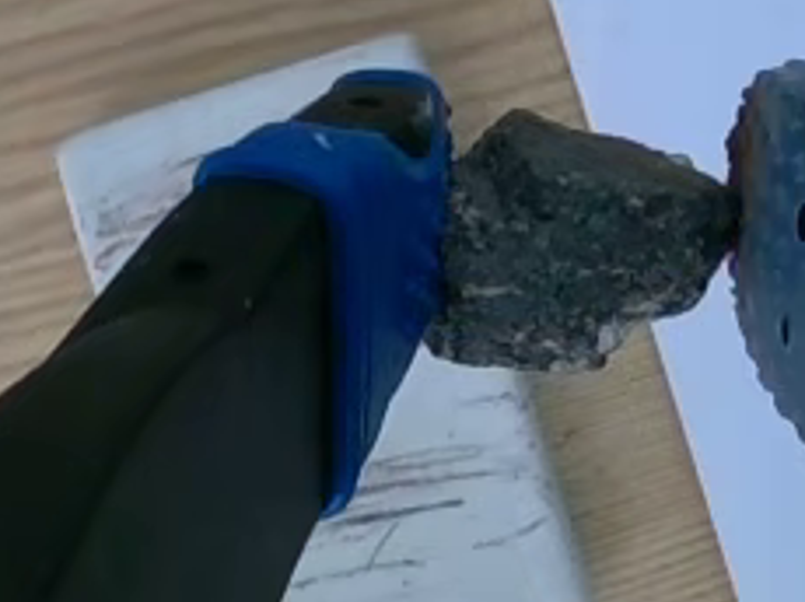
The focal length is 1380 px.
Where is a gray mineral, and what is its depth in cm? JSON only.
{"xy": [586, 239], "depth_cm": 13.1}
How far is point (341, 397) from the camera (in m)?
0.12
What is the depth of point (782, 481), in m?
0.23
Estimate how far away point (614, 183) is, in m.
0.13
